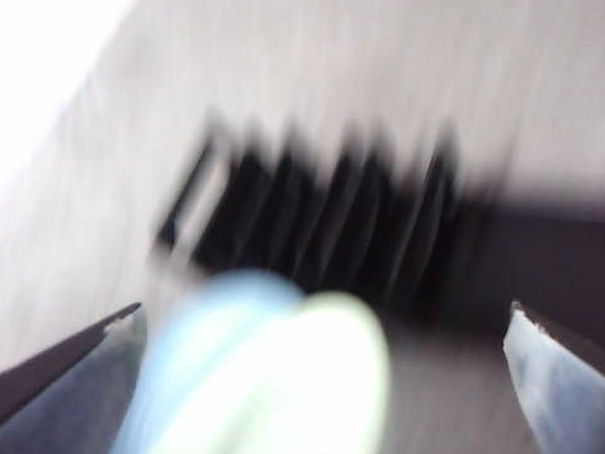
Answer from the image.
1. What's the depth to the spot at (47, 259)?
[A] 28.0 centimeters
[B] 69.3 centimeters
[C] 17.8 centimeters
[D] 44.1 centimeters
B
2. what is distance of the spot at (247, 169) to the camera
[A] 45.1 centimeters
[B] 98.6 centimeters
A
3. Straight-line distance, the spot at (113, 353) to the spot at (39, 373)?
1.8 centimeters
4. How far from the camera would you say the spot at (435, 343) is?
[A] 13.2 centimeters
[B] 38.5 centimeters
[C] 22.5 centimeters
B
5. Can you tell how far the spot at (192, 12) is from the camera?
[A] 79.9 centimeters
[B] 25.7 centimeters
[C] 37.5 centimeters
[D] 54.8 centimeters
A
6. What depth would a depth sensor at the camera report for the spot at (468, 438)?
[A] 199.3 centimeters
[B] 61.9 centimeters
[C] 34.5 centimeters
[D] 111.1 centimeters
C
